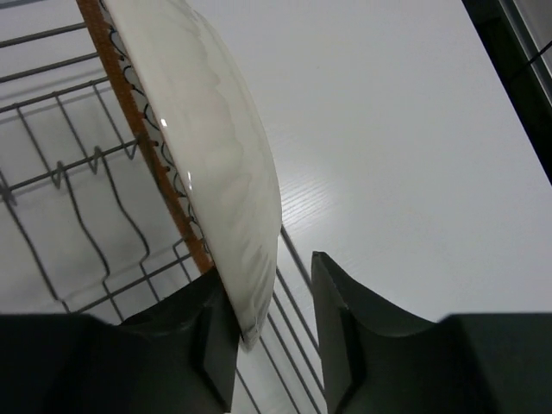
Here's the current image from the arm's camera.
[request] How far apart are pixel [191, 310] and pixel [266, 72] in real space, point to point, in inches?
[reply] About 12.9 inches.
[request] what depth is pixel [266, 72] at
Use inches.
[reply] About 14.2 inches.
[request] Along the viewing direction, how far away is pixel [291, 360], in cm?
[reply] About 32.4 centimetres.
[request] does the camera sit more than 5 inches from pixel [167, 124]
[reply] No.
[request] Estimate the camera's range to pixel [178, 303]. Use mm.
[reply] About 88 millimetres.
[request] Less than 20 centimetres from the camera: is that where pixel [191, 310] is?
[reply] Yes.
